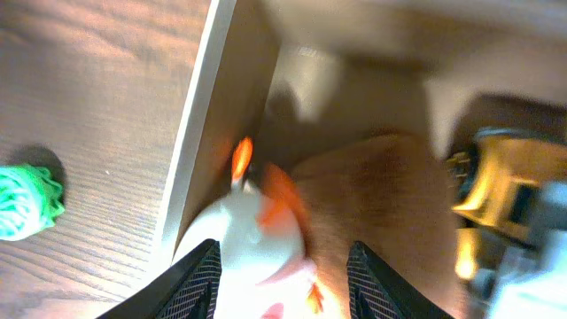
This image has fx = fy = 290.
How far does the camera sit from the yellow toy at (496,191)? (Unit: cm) 13.0cm
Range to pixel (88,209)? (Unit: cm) 21.4cm
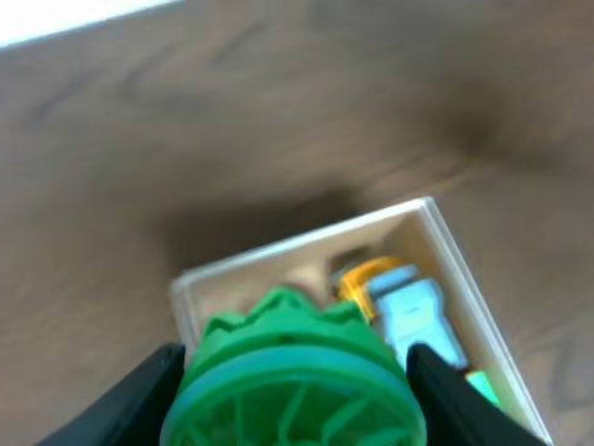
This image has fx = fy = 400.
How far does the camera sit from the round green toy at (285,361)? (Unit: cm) 7.0cm
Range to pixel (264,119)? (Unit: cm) 42.0cm
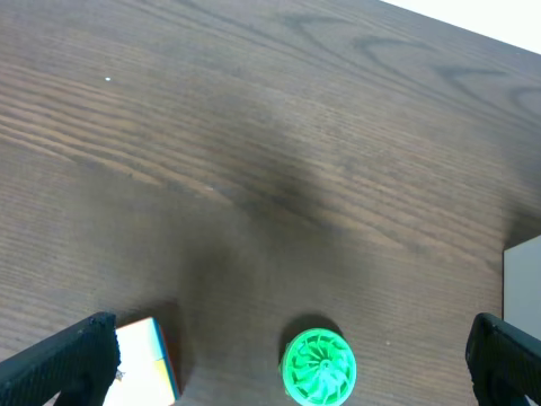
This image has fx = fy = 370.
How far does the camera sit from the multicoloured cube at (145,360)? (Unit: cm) 21.1cm
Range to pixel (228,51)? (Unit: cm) 39.6cm
